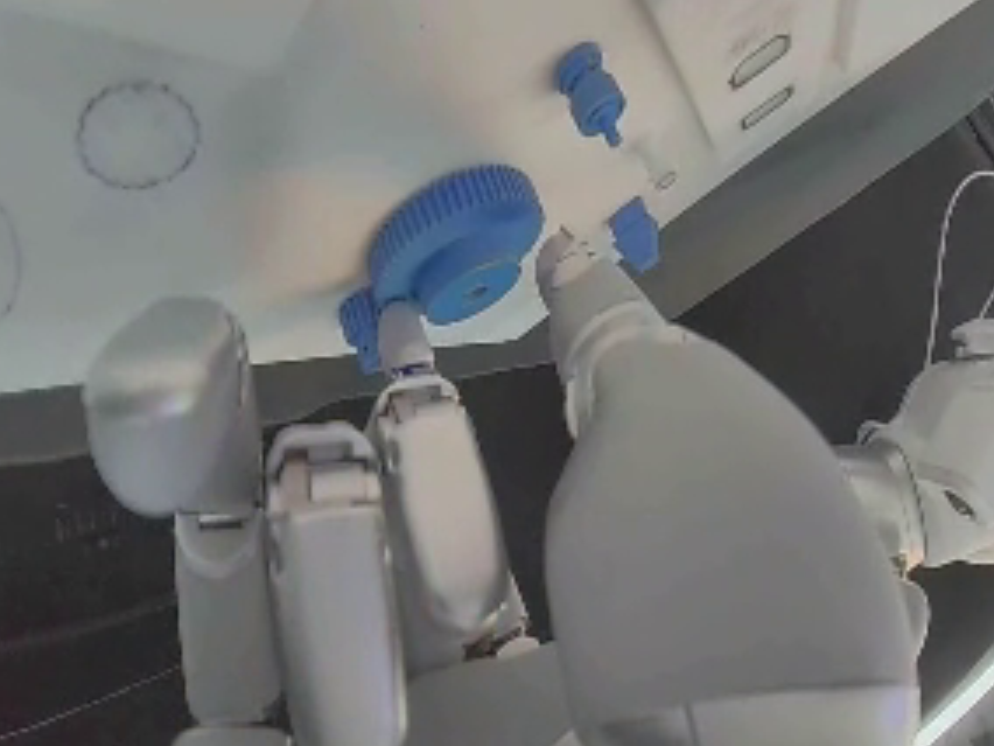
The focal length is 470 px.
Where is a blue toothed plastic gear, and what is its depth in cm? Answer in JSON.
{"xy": [456, 243], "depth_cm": 13.7}
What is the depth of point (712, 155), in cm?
21.0
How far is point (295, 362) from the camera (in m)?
0.183
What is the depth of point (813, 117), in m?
0.224
